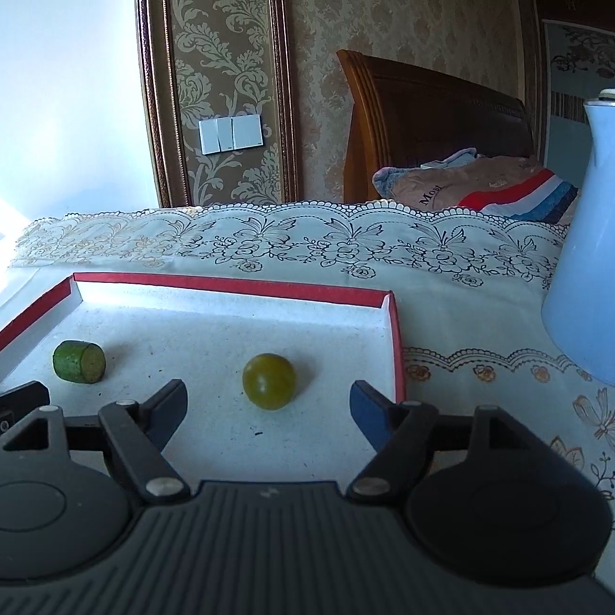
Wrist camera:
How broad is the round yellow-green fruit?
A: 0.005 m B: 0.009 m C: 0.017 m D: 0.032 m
D
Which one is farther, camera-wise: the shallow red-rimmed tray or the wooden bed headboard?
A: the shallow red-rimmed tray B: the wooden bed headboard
B
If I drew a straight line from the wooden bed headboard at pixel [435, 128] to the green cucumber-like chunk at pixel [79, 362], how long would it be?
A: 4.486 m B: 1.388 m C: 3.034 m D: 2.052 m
B
